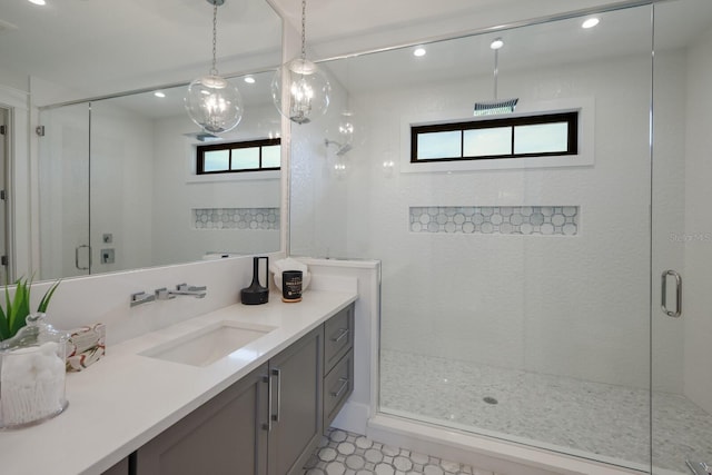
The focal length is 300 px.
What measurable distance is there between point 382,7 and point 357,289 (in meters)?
1.79

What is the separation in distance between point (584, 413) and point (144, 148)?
288cm

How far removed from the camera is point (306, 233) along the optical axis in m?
2.28

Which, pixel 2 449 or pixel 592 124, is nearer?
pixel 2 449

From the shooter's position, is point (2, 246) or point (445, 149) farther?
point (445, 149)

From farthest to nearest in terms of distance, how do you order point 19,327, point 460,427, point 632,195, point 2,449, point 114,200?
point 632,195 → point 460,427 → point 114,200 → point 19,327 → point 2,449

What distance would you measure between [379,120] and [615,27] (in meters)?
1.69

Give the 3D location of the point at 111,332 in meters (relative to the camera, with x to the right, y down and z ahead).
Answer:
(-0.84, 0.33, 1.02)

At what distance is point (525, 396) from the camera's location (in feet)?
6.93

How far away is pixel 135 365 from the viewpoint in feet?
2.87

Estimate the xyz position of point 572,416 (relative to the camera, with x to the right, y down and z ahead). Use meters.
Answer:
(1.39, 1.15, 1.89)

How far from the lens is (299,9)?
1.92m

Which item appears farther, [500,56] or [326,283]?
[500,56]

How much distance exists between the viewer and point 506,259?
8.27ft

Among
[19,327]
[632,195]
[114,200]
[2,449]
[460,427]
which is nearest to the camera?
[2,449]

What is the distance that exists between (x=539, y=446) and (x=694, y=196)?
1.77 metres

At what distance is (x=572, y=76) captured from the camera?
229 centimetres

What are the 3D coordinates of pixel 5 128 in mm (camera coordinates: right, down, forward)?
(-936, -291, 788)

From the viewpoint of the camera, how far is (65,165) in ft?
3.00

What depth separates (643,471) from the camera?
4.76 ft

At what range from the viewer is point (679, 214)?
1.84m

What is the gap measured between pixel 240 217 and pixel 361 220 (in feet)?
4.01

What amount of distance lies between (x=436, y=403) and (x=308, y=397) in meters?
1.11
